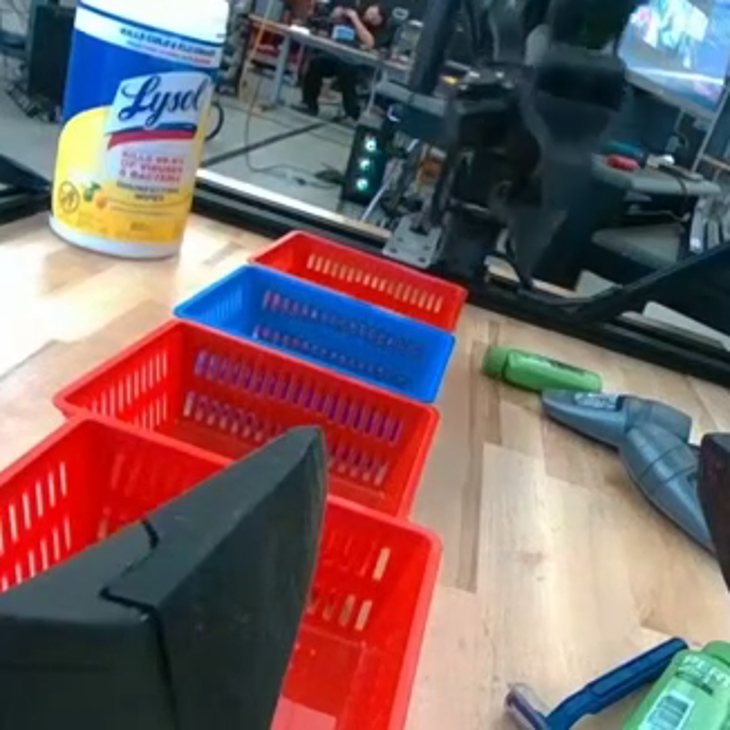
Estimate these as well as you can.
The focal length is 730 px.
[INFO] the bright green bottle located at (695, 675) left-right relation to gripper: Right
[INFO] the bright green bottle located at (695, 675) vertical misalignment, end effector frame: Down 16.0 centimeters
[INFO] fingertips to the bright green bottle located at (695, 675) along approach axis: 11.7 centimeters
